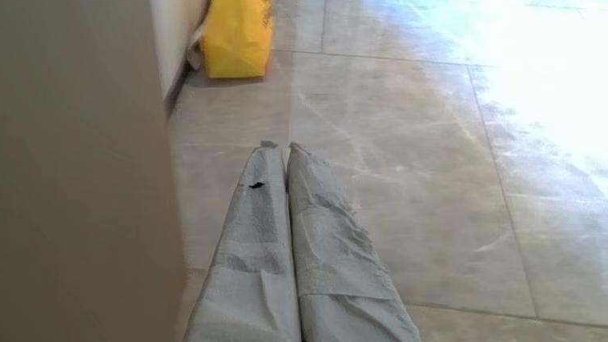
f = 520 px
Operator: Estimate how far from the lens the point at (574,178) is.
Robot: 123 cm or so.
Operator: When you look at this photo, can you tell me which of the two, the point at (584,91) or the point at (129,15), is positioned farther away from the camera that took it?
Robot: The point at (584,91) is more distant.
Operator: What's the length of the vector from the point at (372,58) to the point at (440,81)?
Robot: ~20 cm
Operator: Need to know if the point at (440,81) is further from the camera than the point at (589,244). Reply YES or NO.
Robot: YES
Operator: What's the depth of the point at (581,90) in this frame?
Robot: Estimated at 151 cm.
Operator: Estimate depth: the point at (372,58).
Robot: It's roughly 156 cm from the lens.
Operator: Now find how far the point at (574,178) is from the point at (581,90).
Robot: I'd say 39 cm.
